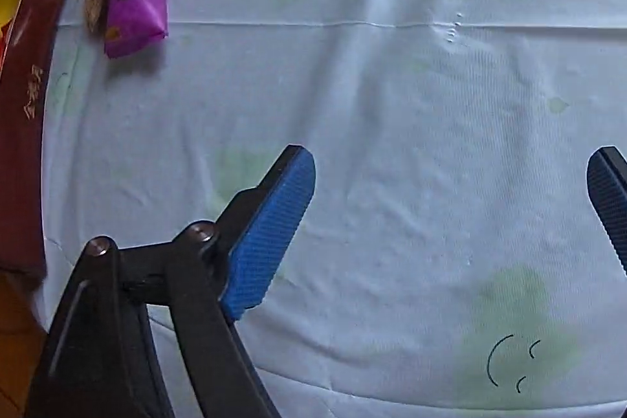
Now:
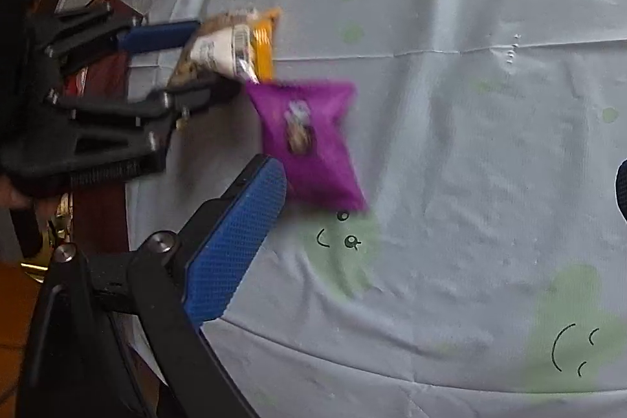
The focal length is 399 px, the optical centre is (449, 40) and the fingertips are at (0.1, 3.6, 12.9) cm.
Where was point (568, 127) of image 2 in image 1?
[511, 115]
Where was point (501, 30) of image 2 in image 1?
[443, 6]
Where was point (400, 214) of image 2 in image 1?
[320, 199]
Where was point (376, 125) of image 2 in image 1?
[299, 98]
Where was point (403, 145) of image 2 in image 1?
[327, 122]
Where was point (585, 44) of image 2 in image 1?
[534, 29]
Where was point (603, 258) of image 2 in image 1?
[546, 263]
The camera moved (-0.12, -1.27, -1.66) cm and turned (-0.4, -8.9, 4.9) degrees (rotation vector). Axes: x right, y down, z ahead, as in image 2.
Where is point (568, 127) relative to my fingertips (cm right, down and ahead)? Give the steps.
Same point in image 1: (511, 115)
Lens distortion: too large to triangulate
Depth by eye ~ 16.8 cm
Right of the camera ~ 5.2 cm
Down from the camera ~ 3.9 cm
Offset = (right, down, depth) - fingertips = (5.2, 3.9, 16.8) - (0.1, 3.6, 12.9) = (5.1, 0.3, 3.9) cm
If I closed now, would that point be between the fingertips? no
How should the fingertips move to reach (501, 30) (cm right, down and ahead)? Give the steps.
Same point in image 1: (443, 6)
Lens distortion: small
With the camera's turn undone = (443, 6) rotated by (0.4, 8.9, -4.9) degrees = (502, 1)
Shift in y = 1 - 30 = -29 px
Pixels from centre = 1 - 40 = -39 px
Depth = (focal length * move down - pixels from centre * move ahead) / shift = (399 * (-1.27) - (-39) * (-1.66)) / (-29) = (-506.73 - 64.74) / (-29) = -571.47 / (-29) = 19.7 cm
Right of the camera = (x - centre x) * depth / focal length = (501 - 449) * 19.7 / 399 = 2.6 cm
Down from the camera = (y - centre y) * depth / focal length = (30 - 40) * 19.7 / 399 = -0.5 cm
Offset = (right, down, depth) - fingertips = (2.6, -0.5, 19.7) - (0.1, 3.6, 12.9) = (2.5, -4.1, 6.8) cm
If I closed now, would that point be between the fingertips? no
